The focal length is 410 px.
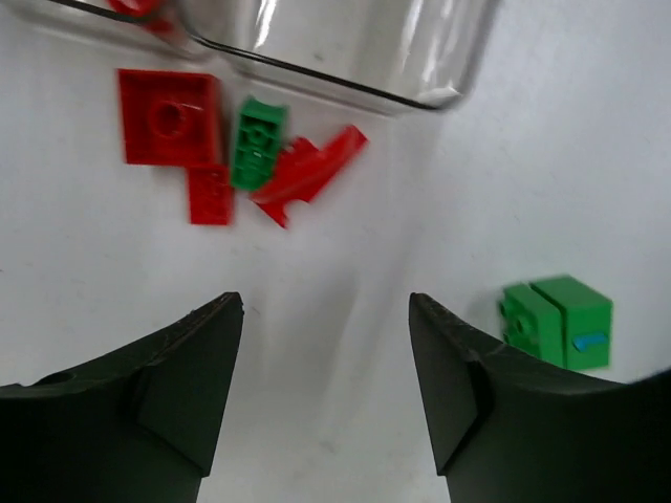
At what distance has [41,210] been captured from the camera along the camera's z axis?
6.63 inches

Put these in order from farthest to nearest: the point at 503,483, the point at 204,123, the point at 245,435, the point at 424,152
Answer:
the point at 245,435 → the point at 424,152 → the point at 204,123 → the point at 503,483

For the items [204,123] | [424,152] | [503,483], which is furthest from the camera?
[424,152]

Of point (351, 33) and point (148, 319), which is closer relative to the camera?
point (351, 33)

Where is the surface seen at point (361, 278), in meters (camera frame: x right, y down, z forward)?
(0.010, 0.009, 0.185)

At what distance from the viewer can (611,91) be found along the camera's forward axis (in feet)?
0.55

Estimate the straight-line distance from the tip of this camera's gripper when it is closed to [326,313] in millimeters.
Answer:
41

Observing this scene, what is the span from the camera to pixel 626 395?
4.1cm

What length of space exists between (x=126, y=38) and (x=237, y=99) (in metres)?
0.04

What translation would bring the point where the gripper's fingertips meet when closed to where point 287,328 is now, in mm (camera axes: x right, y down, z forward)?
(-18, 17, 41)

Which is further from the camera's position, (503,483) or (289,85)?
(289,85)

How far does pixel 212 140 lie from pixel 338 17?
0.221 ft

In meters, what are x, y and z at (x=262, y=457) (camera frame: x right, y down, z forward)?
(-0.039, 0.104, 0.212)

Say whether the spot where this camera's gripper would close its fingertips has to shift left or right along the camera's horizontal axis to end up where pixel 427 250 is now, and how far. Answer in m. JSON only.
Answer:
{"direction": "right", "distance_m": 0.045}

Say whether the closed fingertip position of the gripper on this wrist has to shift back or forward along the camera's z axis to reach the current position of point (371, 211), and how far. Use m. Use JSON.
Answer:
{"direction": "forward", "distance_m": 0.027}

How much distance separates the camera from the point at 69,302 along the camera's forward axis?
18.1cm

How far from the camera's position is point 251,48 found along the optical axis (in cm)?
15.5

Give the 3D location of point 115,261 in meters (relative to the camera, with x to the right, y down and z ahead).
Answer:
(-0.097, 0.002, 0.177)

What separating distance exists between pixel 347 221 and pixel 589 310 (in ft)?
0.34

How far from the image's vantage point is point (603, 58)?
16.3 cm

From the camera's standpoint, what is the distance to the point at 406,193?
175mm

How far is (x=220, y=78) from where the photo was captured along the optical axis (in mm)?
157

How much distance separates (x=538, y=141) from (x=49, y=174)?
0.662 feet

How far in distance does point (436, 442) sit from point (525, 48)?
14.9cm

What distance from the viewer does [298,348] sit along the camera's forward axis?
0.637ft

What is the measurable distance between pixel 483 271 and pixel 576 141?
6.7cm

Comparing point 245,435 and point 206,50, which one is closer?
point 206,50
